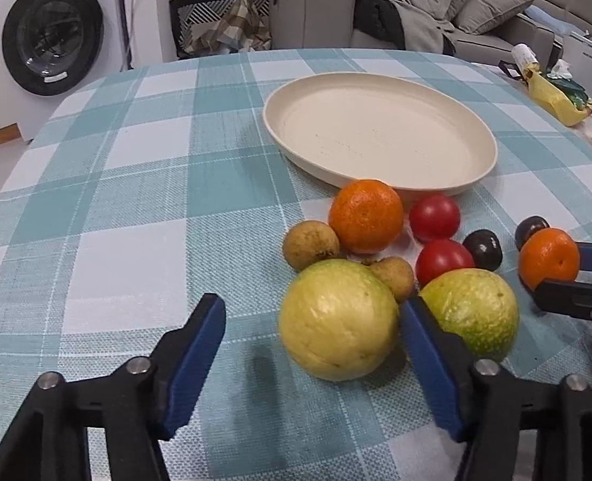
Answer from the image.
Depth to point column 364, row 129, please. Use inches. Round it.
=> 11
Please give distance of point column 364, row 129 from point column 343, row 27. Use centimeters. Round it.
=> 93
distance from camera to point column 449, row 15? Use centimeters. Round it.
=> 113
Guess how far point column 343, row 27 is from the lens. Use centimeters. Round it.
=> 96
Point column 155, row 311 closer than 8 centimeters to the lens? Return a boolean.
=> False
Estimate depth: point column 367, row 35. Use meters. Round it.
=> 0.99
